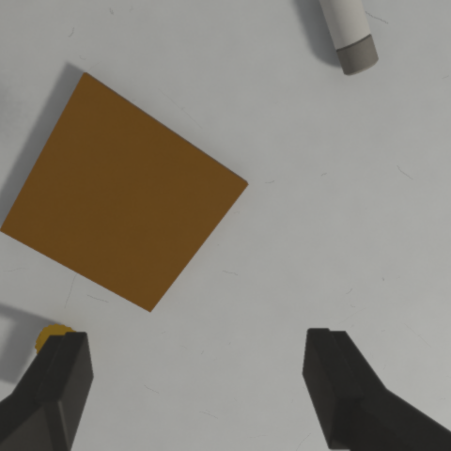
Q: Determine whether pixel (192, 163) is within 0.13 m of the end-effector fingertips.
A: Yes.
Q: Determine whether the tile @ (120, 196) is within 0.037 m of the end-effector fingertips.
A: No.
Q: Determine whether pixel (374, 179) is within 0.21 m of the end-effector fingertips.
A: Yes.
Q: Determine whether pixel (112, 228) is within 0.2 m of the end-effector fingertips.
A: Yes.
